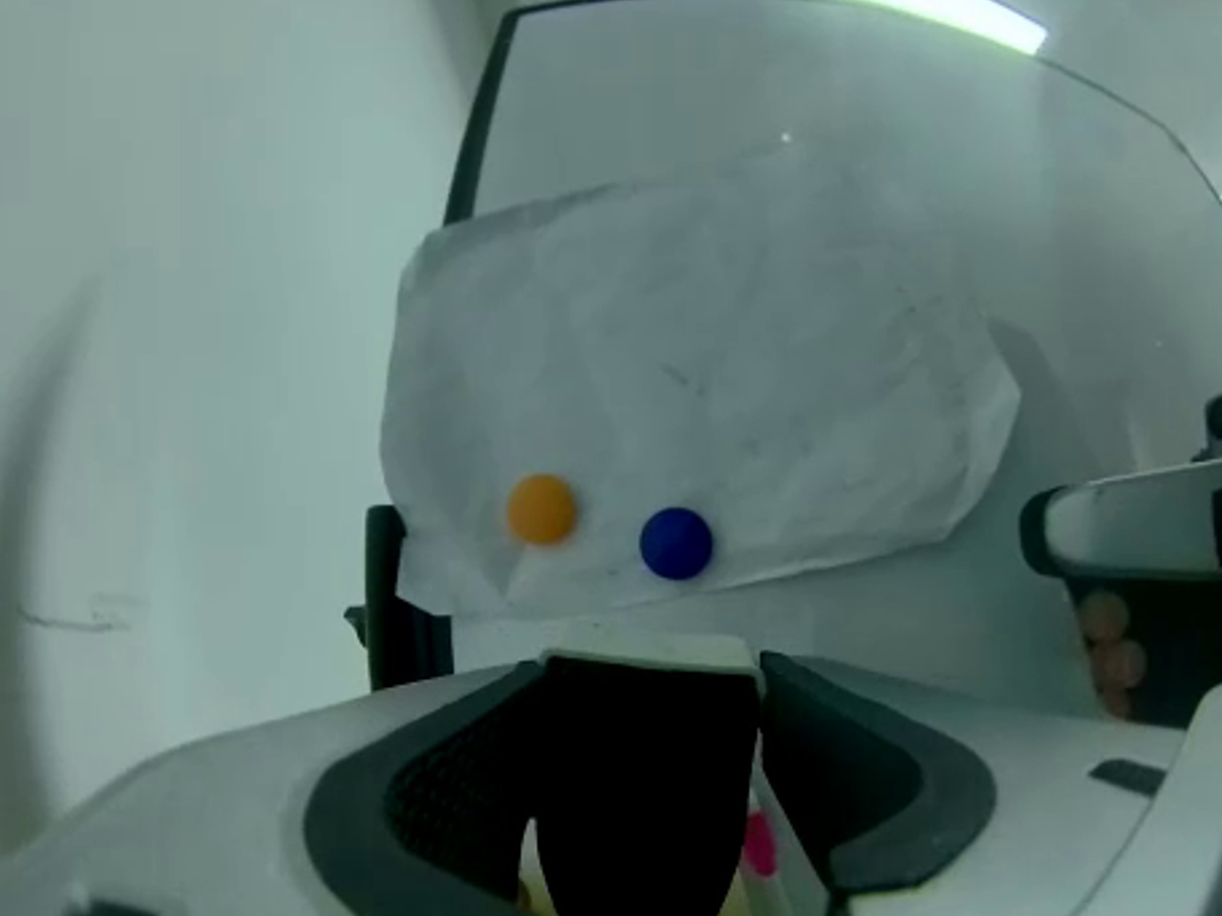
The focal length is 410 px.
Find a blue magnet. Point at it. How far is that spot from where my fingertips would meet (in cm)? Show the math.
Where the fingertips would meet: pixel (664, 647), depth ≈ 11.0 cm
Blue magnet: pixel (675, 546), depth ≈ 15.9 cm
Forward = object depth - fingertip depth = 15.9 - 11.0 = 4.9 cm
Right of the fingertips ≈ 0.7 cm
Down from the fingertips ≈ -1.9 cm
Straight-line distance = √(forward² + right² + down²) = √(4.9² + 0.7² + (-1.9)²) = 5.3 cm
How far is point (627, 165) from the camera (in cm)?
22.7
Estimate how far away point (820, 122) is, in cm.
23.2
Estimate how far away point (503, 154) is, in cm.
24.2
